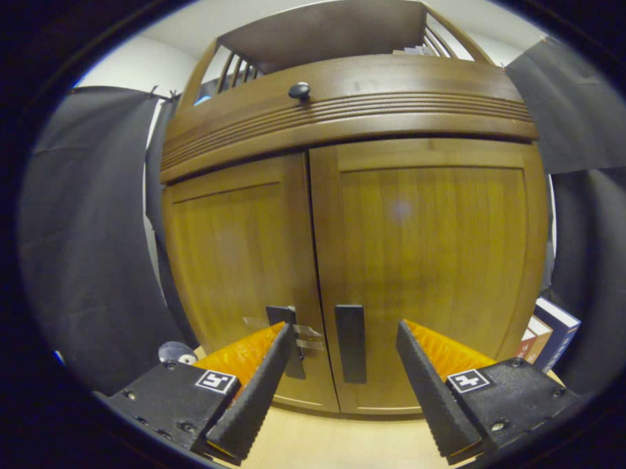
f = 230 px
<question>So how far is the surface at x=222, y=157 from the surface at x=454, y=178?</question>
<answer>10.6in.</answer>
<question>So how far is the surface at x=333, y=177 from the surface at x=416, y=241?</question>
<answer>4.4in.</answer>
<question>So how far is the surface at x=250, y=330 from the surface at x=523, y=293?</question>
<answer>15.2in.</answer>
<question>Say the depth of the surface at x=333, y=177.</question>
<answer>8.5in.</answer>
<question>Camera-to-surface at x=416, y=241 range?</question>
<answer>7.9in.</answer>
